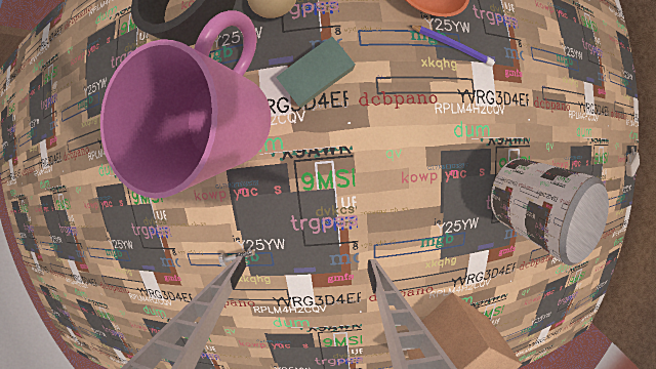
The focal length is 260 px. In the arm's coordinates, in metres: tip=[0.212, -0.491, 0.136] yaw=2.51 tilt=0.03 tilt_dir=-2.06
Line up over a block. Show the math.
Block: pixel (316, 72)
Going straight down, the gripper lands at: (317, 195)
Offset right in the picture ≈ 0.000 m
Offset up in the picture ≈ 0.105 m
Picture right, in the arm's axes = (cos(yaw), sin(yaw)) = (cos(2.51), sin(2.51)) = (-0.807, 0.590)
Picture up, in the arm's axes = (-sin(yaw), cos(yaw)) = (-0.590, -0.807)
Move = offset right * picture right + offset up * picture up = 0.000 * (-0.807, 0.590) + 0.105 * (-0.590, -0.807) = (-0.062, -0.085) m
Target = tip + move = (0.212, -0.491) + (-0.062, -0.085) = (0.150, -0.576) m
Length of the move = sqrt((-0.062)^2 + (-0.085)^2) = 0.105 m
Already lined up (within 0.02 m)? 0.105 >= 0.02, so no
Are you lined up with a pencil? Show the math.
Pencil: pixel (453, 44)
Going straight down, the gripper lands at: (317, 195)
Offset right in the picture ≈ 0.124 m
Offset up in the picture ≈ 0.145 m
Picture right, in the arm's axes = (cos(yaw), sin(yaw)) = (cos(2.51), sin(2.51)) = (-0.807, 0.590)
Picture up, in the arm's axes = (-sin(yaw), cos(yaw)) = (-0.590, -0.807)
Move = offset right * picture right + offset up * picture up = 0.124 * (-0.807, 0.590) + 0.145 * (-0.590, -0.807) = (-0.186, -0.044) m
Target = tip + move = (0.212, -0.491) + (-0.186, -0.044) = (0.026, -0.535) m
Length of the move = sqrt((-0.186)^2 + (-0.044)^2) = 0.191 m
Lined up (within 0.02 m)? 0.191 >= 0.02, so no
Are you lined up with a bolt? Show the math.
Bolt: pixel (226, 257)
Going straight down, the gripper lands at: (317, 195)
Offset right in the picture ≈ -0.093 m
Offset up in the picture ≈ -0.064 m
Picture right, in the arm's axes = (cos(yaw), sin(yaw)) = (cos(2.51), sin(2.51)) = (-0.807, 0.590)
Picture up, in the arm's axes = (-sin(yaw), cos(yaw)) = (-0.590, -0.807)
Move = offset right * picture right + offset up * picture up = -0.093 * (-0.807, 0.590) + (-0.064) * (-0.590, -0.807) = (0.113, -0.003) m
Target = tip + move = (0.212, -0.491) + (0.113, -0.003) = (0.325, -0.494) m
Length of the move = sqrt(0.113^2 + (-0.003)^2) = 0.113 m
Lined up (within 0.02 m)? 0.113 >= 0.02, so no
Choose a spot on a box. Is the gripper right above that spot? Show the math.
Box: pixel (466, 337)
Going straight down, the gripper lands at: (317, 195)
Offset right in the picture ≈ 0.147 m
Offset up in the picture ≈ -0.127 m
Picture right, in the arm's axes = (cos(yaw), sin(yaw)) = (cos(2.51), sin(2.51)) = (-0.807, 0.590)
Picture up, in the arm's axes = (-sin(yaw), cos(yaw)) = (-0.590, -0.807)
Move = offset right * picture right + offset up * picture up = 0.147 * (-0.807, 0.590) + (-0.127) * (-0.590, -0.807) = (-0.044, 0.189) m
Target = tip + move = (0.212, -0.491) + (-0.044, 0.189) = (0.168, -0.302) m
Length of the move = sqrt((-0.044)^2 + 0.189^2) = 0.194 m
Lined up (within 0.02 m)? 0.194 >= 0.02, so no
